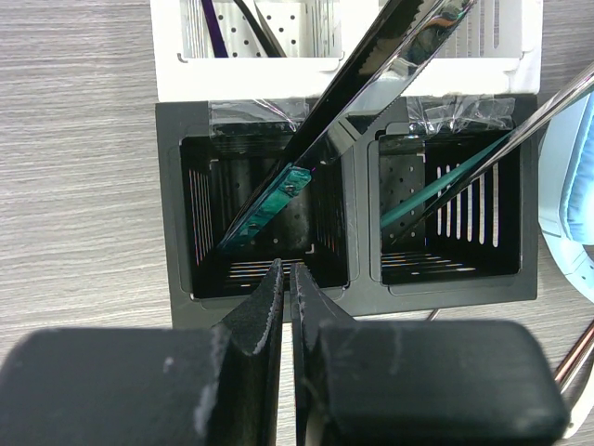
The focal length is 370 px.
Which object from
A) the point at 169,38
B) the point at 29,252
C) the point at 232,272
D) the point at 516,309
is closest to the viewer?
the point at 169,38

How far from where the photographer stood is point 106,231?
287mm

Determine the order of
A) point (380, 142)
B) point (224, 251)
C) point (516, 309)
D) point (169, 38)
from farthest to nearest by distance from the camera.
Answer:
point (516, 309) → point (224, 251) → point (380, 142) → point (169, 38)

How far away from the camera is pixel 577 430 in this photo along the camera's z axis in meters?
0.029

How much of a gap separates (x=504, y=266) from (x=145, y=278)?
256mm

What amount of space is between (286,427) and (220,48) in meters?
0.302

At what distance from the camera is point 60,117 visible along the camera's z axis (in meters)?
0.276

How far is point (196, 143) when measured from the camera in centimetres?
17.6

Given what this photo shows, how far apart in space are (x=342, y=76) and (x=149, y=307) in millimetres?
243

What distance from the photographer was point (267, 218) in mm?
216

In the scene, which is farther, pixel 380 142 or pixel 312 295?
pixel 380 142

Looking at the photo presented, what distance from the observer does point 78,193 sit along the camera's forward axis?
282mm

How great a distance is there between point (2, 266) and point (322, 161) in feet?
0.891

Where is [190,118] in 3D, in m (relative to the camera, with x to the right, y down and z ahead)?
(-0.049, -0.048, 0.165)

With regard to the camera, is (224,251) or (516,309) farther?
(516,309)

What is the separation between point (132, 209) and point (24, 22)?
0.511ft

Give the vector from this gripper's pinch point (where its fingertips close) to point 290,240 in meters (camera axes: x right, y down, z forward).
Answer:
(-0.003, -0.006, 0.136)

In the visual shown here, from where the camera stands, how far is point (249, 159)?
0.274 meters

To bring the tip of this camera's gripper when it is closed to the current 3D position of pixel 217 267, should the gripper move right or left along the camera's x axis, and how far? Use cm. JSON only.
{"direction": "left", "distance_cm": 4.9}

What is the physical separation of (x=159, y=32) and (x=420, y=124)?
127mm

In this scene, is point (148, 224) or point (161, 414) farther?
point (148, 224)

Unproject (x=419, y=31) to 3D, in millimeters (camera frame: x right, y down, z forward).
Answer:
(40, -63, 117)

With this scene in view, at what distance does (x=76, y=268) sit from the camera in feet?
0.941

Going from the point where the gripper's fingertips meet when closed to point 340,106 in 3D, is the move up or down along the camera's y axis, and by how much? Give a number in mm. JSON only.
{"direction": "up", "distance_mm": 65}

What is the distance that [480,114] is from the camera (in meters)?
0.177

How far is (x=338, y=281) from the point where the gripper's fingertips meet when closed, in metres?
0.047

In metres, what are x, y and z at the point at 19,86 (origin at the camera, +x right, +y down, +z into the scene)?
(-0.209, -0.104, 0.271)
